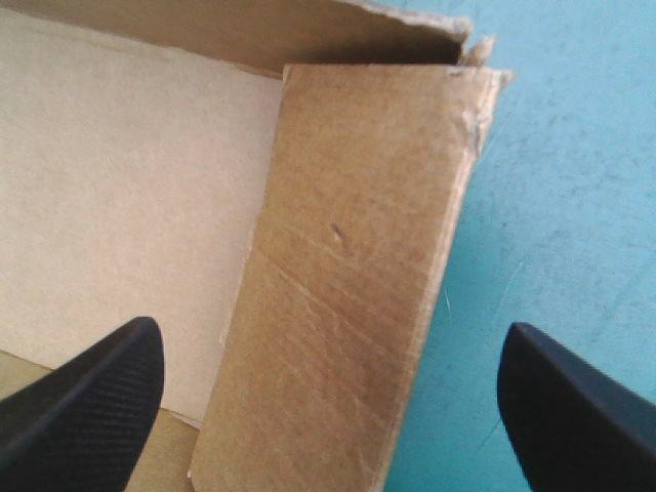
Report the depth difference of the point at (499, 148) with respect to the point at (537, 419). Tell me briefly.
Roughly 11.9 cm farther from the camera.
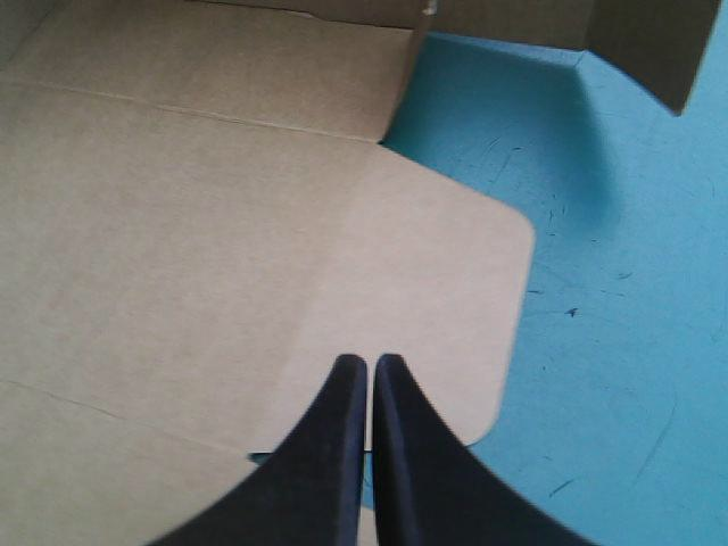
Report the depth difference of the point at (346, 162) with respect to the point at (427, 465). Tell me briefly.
Roughly 24.3 cm farther from the camera.
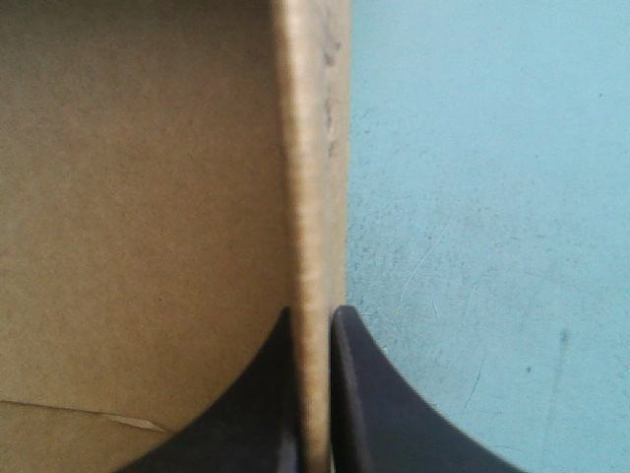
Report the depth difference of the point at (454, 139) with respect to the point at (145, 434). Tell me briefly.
Roughly 21.6 cm farther from the camera.
